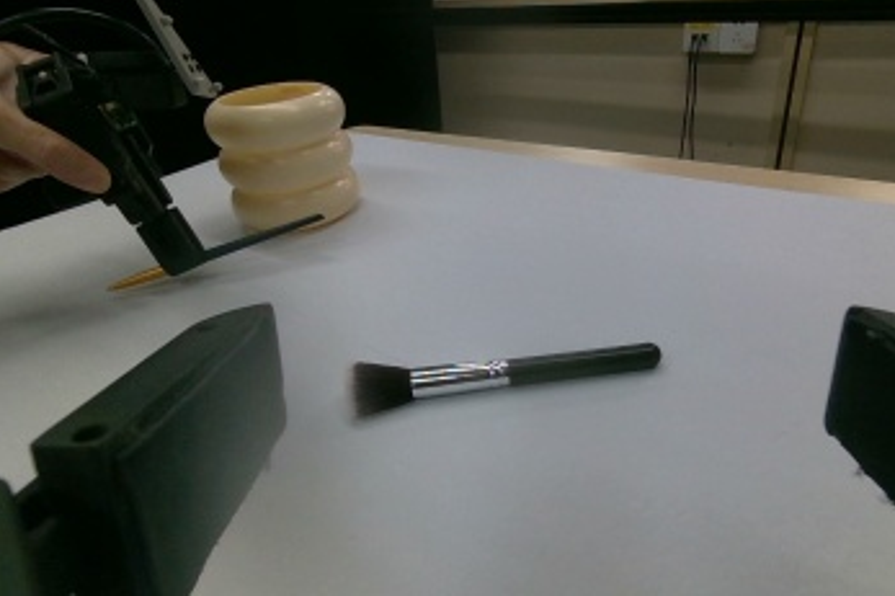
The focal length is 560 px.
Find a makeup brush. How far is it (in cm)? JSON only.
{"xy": [388, 385], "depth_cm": 26.1}
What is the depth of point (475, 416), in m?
0.255
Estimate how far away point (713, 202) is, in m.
0.435
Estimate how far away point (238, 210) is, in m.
0.439
